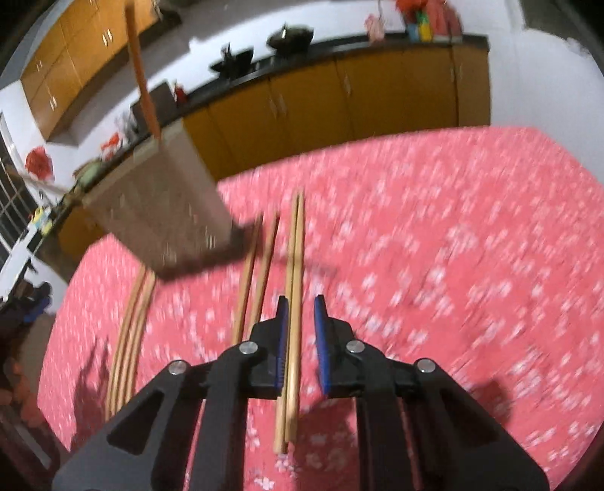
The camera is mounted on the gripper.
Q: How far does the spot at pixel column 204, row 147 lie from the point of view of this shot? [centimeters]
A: 123 cm
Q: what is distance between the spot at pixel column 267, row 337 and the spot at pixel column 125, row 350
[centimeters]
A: 25 cm
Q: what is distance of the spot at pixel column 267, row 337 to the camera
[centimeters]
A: 9 cm
